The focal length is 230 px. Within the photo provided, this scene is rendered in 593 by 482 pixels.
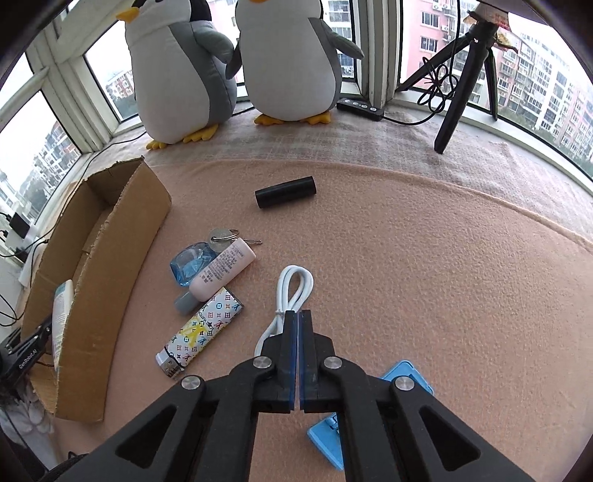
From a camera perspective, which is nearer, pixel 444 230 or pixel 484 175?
pixel 444 230

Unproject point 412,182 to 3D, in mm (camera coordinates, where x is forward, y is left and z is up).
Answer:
(192, -110, 72)

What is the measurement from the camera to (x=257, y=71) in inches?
8.08

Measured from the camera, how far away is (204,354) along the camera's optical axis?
14.5 cm

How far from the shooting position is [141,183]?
16.5cm

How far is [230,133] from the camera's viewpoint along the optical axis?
0.282 metres

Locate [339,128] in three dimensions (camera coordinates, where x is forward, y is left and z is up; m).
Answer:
(0.252, -0.052, 0.162)

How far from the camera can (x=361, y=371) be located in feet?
0.233

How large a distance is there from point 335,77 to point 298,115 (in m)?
0.071

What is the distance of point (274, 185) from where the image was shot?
19.1cm

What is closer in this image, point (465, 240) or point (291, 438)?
point (291, 438)

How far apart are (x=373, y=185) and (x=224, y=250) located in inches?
5.60

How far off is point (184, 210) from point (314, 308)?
6.57 inches

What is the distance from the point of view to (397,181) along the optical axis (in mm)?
195

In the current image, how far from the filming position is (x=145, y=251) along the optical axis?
0.618ft

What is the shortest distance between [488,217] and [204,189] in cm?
29.6

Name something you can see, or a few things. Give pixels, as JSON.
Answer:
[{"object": "white cable", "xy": [293, 293]}]

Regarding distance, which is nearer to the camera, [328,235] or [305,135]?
[328,235]
